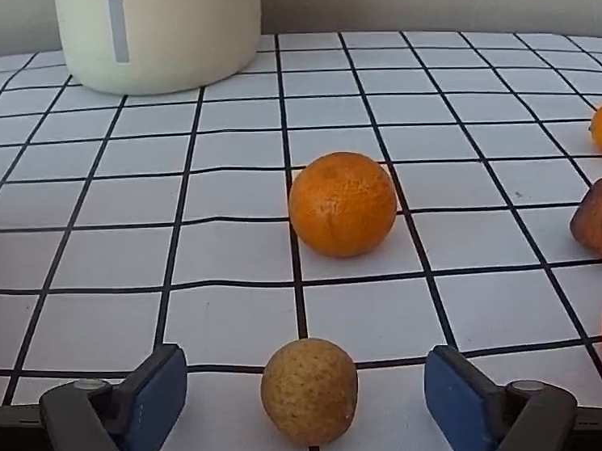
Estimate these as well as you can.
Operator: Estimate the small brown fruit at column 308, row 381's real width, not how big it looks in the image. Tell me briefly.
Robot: I'd estimate 2.5 cm.
